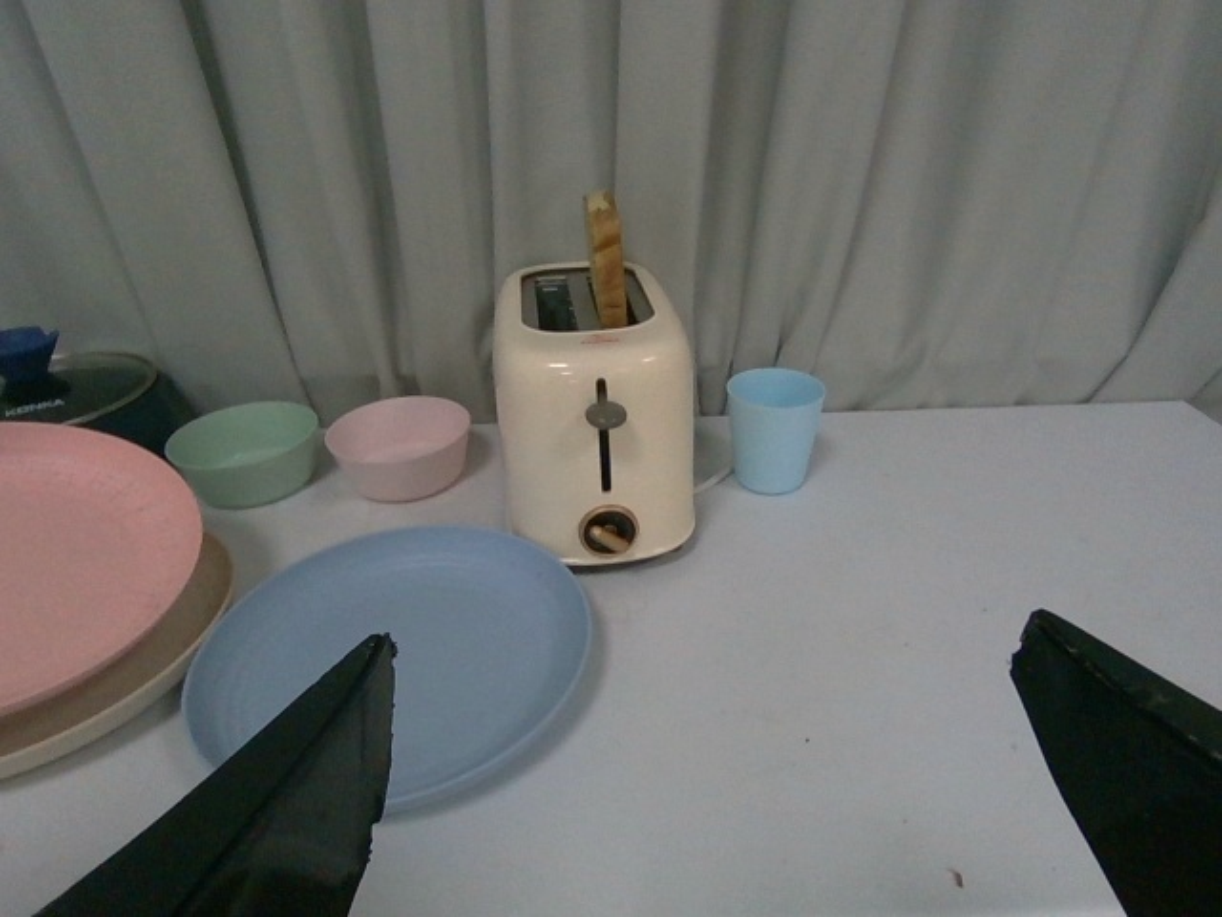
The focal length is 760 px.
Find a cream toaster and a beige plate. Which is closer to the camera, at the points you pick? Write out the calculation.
Cream toaster: at (596, 402), depth ≈ 46.6 cm
Beige plate: at (41, 734), depth ≈ 38.8 cm
Comparison: 38.8 < 46.6
Closer to the camera: beige plate
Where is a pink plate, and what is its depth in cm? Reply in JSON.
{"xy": [100, 520], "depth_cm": 49.4}
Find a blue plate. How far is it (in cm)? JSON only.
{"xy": [485, 616], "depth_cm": 49.2}
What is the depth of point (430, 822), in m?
0.37
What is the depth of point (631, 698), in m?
0.44
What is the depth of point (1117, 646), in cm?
46.6
